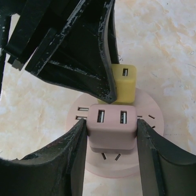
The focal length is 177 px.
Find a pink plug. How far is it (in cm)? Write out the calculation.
Position in the image: (111, 124)
Edge pixels: (86, 125), (136, 128)
Size in the image = √((136 − 86)² + (128 − 125)²) = 50 px
Actual size ≈ 3.8 cm
Distance from the camera = focal length × actual size ÷ size in the image = 177 × 3.8 ÷ 50 = 13.5 cm
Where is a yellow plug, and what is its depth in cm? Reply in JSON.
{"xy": [125, 83], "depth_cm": 17.0}
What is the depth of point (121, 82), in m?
0.170
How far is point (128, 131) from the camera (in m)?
0.134
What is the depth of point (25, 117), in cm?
24.5
